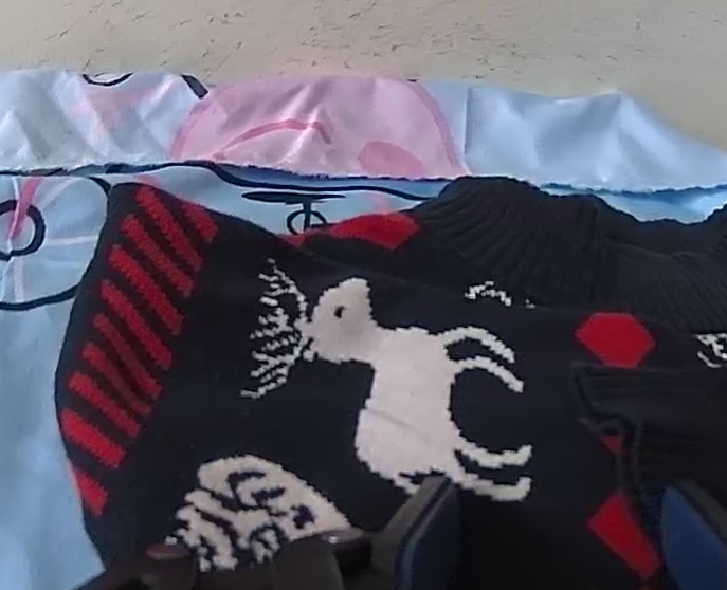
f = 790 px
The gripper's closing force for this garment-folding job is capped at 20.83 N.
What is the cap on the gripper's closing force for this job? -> The closing force is capped at 20.83 N.
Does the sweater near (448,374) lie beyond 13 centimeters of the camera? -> yes
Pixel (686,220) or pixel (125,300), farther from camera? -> pixel (686,220)
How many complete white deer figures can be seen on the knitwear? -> Just one
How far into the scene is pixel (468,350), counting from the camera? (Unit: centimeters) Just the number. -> 20.6
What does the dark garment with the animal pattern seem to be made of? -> Knitted yarn
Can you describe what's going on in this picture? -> A dark knit garment with red accents and a pale antlered animal design lies on a light blue printed cloth. The cloth has pink shapes and dark outlines on it, and a pale surface shows along the top. Parts of a gripper with dark blue pads reach in from the bottom edge.
